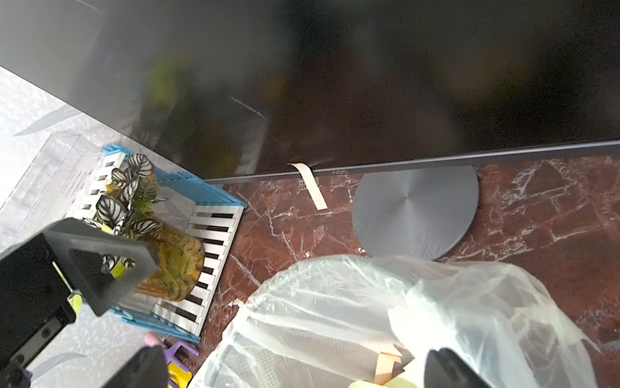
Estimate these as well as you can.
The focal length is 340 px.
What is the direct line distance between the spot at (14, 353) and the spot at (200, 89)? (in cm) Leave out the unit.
23.4
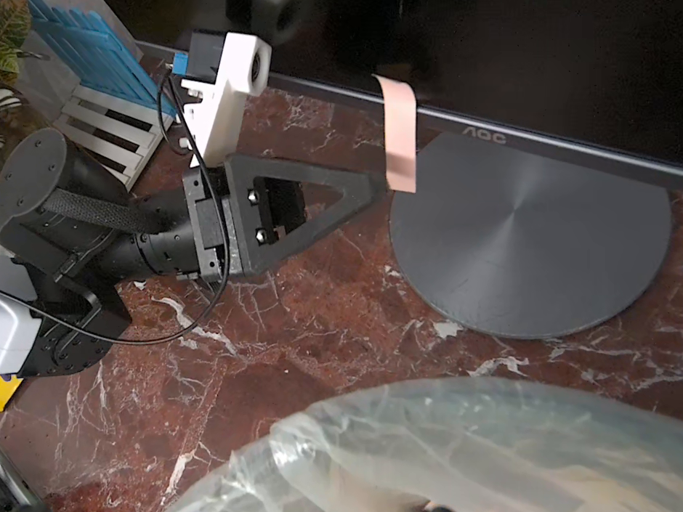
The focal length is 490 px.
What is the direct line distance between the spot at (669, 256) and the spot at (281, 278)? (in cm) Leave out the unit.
30.2
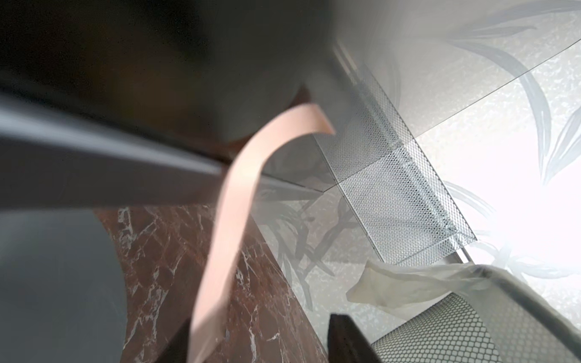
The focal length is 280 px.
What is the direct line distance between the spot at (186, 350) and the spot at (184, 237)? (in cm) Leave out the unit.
32.7
